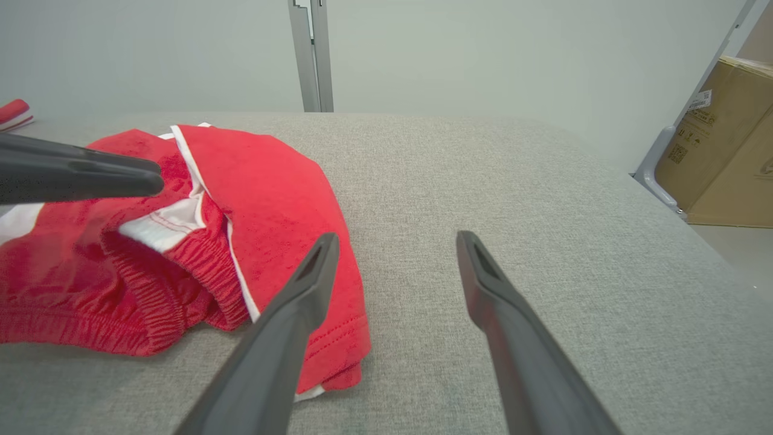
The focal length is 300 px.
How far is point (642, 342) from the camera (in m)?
0.17
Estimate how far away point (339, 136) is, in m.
0.32
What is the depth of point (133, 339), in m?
0.14
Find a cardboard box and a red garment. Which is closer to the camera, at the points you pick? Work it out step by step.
Cardboard box: pixel (715, 165), depth ≈ 69.0 cm
Red garment: pixel (122, 270), depth ≈ 13.0 cm
Depths: 13.0 < 69.0
Closer: red garment
